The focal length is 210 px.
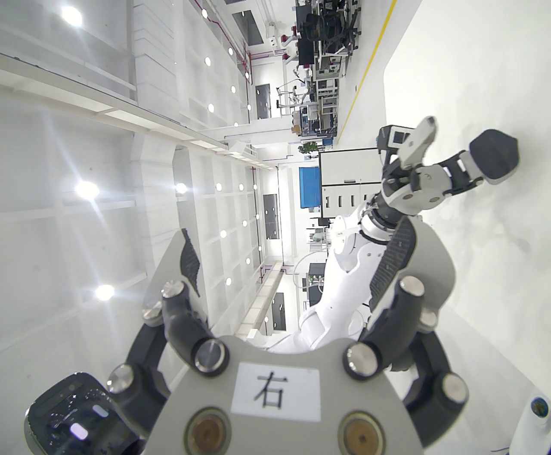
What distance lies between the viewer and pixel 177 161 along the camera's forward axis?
4832 millimetres

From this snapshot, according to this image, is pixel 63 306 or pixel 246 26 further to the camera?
pixel 246 26

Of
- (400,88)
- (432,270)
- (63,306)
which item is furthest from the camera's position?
(63,306)

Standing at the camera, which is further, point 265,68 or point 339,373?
point 265,68

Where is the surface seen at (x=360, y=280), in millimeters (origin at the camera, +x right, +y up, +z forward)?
(153, -122, 391)

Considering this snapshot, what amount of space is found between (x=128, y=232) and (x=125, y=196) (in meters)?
0.65

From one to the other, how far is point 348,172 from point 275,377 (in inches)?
97.71

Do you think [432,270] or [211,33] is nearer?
[432,270]

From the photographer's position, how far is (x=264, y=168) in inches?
319.36

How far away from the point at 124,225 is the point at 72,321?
5.243 ft

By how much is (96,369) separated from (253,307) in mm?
4994

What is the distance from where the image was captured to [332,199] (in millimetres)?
2366

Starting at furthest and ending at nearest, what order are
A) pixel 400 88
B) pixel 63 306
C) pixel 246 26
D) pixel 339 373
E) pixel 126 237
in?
1. pixel 246 26
2. pixel 126 237
3. pixel 63 306
4. pixel 400 88
5. pixel 339 373

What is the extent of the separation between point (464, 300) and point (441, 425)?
41.0cm

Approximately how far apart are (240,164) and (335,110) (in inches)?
141.85

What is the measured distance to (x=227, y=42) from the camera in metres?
6.38

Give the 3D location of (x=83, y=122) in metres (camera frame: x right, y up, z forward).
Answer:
(-2.903, 1.361, 2.795)

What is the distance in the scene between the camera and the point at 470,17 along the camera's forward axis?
27.2 centimetres

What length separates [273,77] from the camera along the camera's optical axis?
24.280 ft

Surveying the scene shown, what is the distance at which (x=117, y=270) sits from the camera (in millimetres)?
3346

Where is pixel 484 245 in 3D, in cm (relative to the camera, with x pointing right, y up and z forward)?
(31.7, -4.7, 30.9)

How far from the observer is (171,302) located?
0.09 metres

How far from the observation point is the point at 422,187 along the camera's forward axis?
249 millimetres
